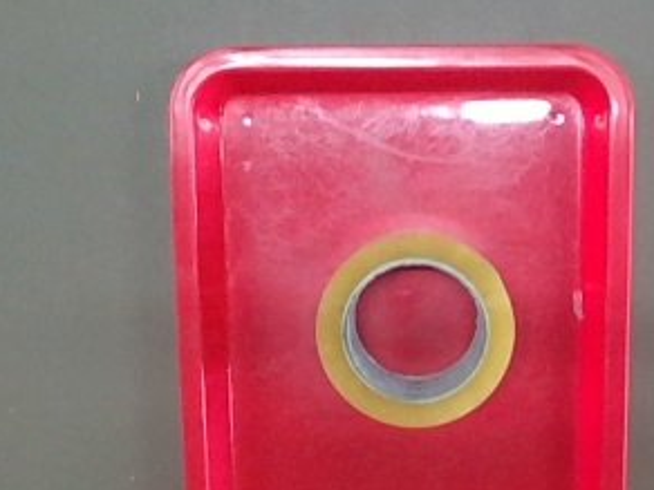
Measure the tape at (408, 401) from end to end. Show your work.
True span ≈ 11.1 cm
Opposite edges: (316, 330), (514, 330)
Span in the image = 514 − 316 = 198 px
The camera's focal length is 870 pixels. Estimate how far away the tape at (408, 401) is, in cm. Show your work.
Distance = focal length × true span ÷ span in the image = 870 × 11.1 ÷ 198 = 48.8 cm
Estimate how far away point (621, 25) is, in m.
0.51
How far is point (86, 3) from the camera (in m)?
0.51
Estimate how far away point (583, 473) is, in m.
0.55
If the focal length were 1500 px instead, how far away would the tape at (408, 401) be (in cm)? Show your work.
Distance = focal length × true span ÷ span in the image = 1500 × 11.1 ÷ 198 = 84.1 cm
